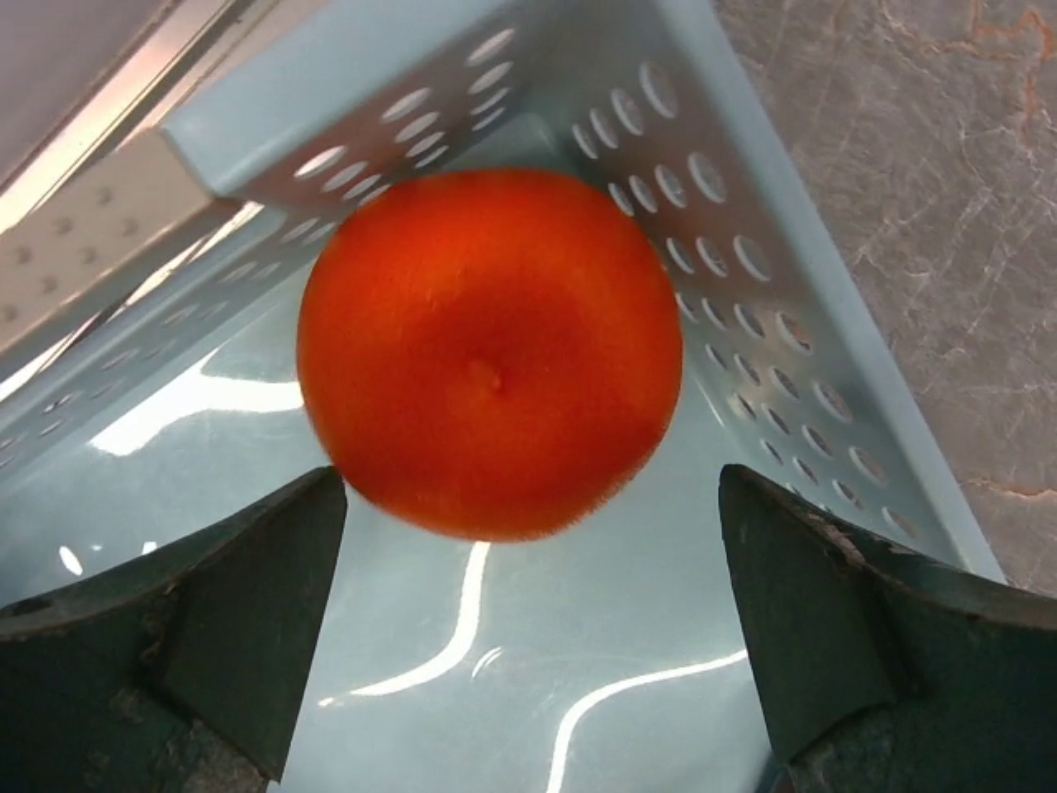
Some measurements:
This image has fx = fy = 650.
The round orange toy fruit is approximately 2.8 inches in width.
